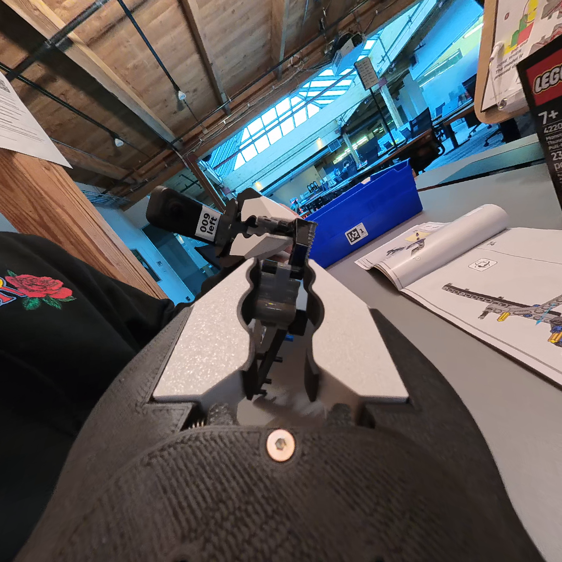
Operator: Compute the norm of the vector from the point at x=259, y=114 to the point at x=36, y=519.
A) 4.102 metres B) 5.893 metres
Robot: B
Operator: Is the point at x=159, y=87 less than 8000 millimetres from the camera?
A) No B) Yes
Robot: B
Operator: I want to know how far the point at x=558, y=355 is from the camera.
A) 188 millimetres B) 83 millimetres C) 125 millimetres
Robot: C
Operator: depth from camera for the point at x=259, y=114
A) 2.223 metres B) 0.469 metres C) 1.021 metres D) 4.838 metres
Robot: D
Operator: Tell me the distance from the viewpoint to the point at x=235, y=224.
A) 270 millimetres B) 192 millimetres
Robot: A
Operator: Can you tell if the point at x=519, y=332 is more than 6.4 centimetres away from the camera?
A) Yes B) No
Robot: A
